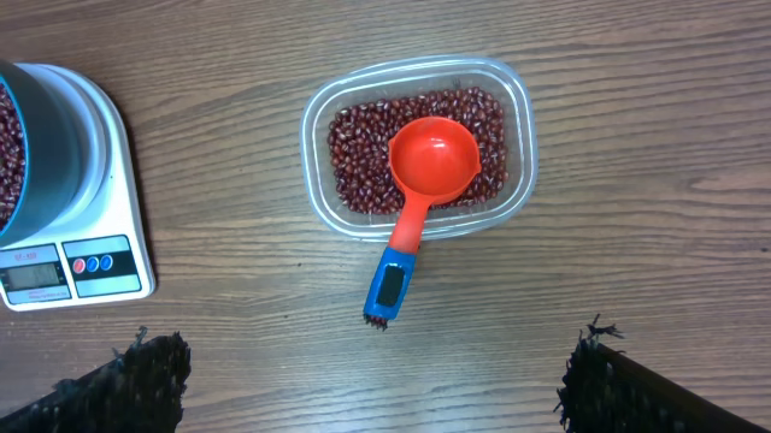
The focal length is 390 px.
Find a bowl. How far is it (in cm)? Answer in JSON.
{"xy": [407, 77], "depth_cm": 26.7}
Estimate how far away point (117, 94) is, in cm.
36.5
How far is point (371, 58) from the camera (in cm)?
33.7
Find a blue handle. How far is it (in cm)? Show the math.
Position in the image: (389, 286)
Edges: (378, 317), (400, 253)
Size in pixels = √((400 - 378)² + (317 - 253)²) = 68 px
Actual size ≈ 4.4 cm
Distance from the camera = focal length × actual size / size in pixels = 390 × 4.4 / 68 = 25.2 cm
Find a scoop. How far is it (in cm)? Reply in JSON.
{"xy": [431, 146], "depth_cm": 28.8}
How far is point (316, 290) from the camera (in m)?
0.36
